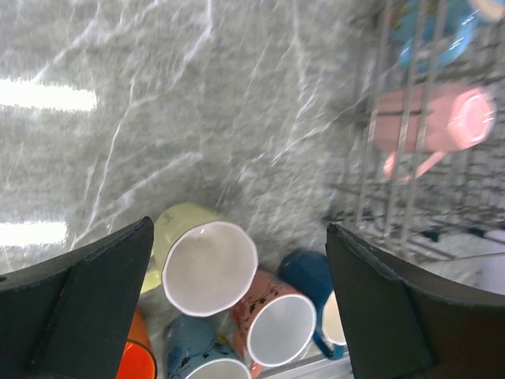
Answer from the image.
To line the pink cup @ 463,110 up horizontally with the orange cup @ 137,365 in the image, which way should it slide, left or right?
[a] left [b] right
Answer: a
After swapping the orange cup @ 137,365 with the pink cup @ 463,110, is the orange cup @ 137,365 on the right or left side of the pink cup @ 463,110, as seen by the camera?
[a] left [b] right
Answer: b
Cropping steadily from the left border, which object starts losing pixels first: the dark blue cup @ 304,268 or the mug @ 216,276?
[a] the mug [b] the dark blue cup
Answer: a
Sliding the mug away from the dark blue cup @ 304,268? Push it right or left, as the camera sees it?
[a] left [b] right
Answer: a
